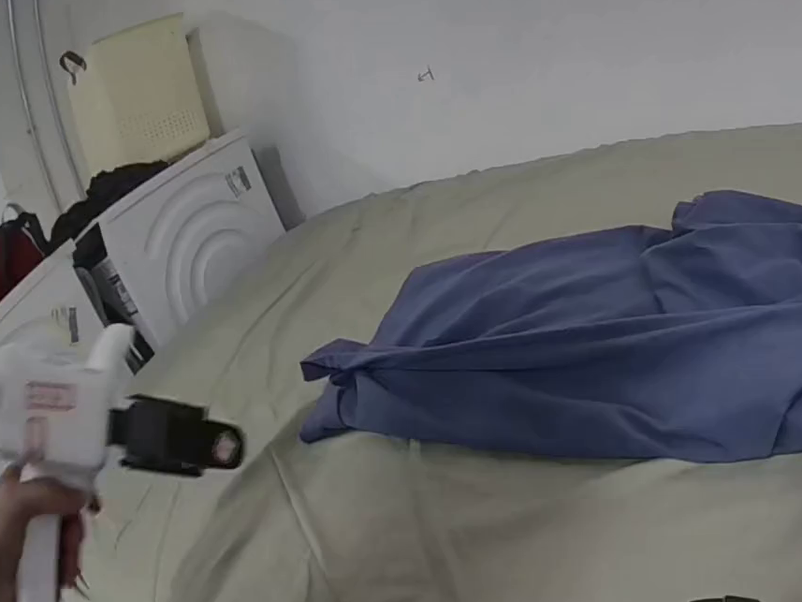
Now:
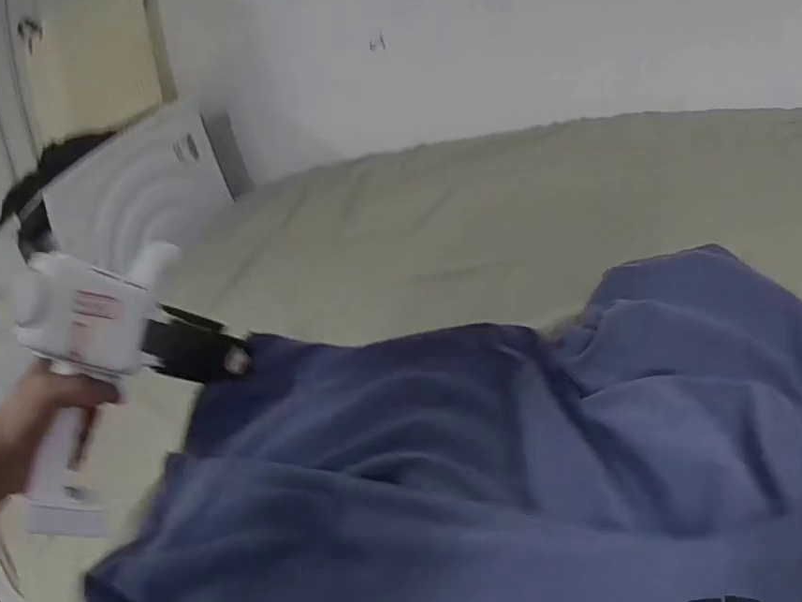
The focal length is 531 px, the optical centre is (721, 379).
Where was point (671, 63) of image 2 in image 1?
[710, 85]
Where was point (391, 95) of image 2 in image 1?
[441, 126]
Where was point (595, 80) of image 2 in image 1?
[639, 105]
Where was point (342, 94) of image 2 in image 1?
[392, 125]
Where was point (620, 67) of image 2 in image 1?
[662, 92]
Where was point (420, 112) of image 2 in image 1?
[470, 141]
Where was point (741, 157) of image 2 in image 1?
[788, 165]
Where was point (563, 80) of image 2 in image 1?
[608, 106]
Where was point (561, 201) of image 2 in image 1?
[627, 209]
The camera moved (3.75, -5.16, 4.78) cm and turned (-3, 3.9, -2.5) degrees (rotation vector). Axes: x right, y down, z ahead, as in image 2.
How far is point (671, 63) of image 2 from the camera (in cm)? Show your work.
Match in image 1: (710, 85)
Lens distortion: too large to triangulate
Depth by eye ≈ 97.6 cm
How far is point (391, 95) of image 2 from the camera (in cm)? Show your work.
Match in image 1: (441, 126)
Lens distortion: too large to triangulate
Depth by eye ≈ 99.6 cm
